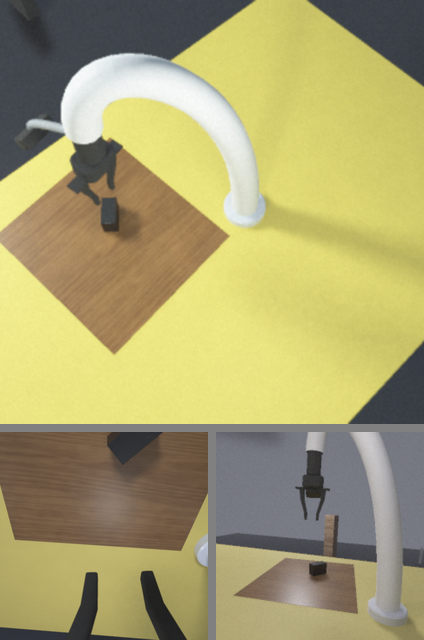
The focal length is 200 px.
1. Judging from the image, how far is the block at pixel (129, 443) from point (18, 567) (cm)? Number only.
35.7
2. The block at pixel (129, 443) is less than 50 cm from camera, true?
Yes
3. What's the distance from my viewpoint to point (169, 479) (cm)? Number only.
31.5
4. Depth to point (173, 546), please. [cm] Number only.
40.8
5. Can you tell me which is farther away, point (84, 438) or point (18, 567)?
point (18, 567)
